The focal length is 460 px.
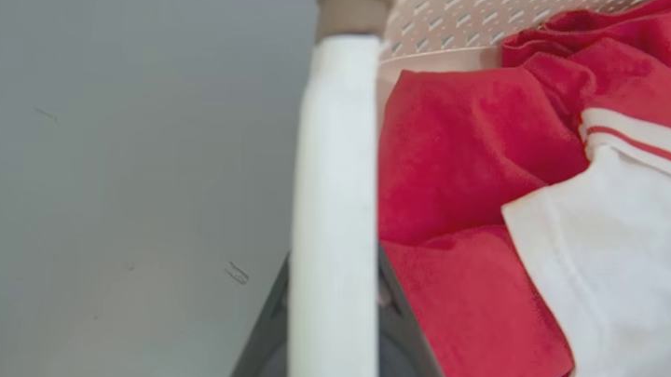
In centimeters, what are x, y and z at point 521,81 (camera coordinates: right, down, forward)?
(6.6, -3.8, 16.8)

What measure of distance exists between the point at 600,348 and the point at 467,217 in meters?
0.068

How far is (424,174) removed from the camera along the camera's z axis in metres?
0.164

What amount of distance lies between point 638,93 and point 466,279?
95 millimetres

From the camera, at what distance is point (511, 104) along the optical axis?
0.166m

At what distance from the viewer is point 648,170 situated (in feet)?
0.523

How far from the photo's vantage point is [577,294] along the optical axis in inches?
6.20

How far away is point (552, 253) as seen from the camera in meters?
0.155

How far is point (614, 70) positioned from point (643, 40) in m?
0.021

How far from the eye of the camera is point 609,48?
0.182 metres

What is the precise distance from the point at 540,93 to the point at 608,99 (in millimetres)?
26

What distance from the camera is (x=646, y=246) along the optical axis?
159 mm

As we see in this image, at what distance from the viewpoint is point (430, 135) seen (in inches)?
6.46

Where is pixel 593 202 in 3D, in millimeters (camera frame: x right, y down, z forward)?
(86, 5, 154)

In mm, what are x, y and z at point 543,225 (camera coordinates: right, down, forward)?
(69, 12, 153)

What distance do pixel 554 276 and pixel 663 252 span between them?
0.042m

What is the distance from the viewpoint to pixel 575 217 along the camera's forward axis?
0.504 ft
